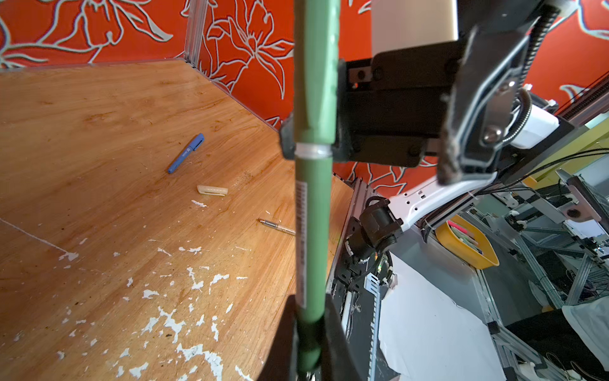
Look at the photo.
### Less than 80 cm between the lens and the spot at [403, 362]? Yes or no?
yes

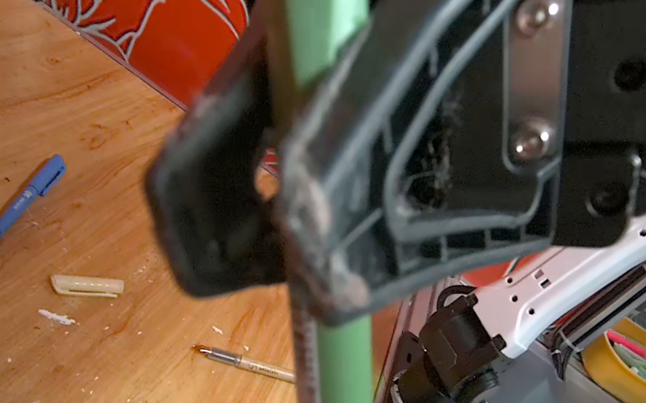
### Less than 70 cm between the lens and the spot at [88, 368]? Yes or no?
yes

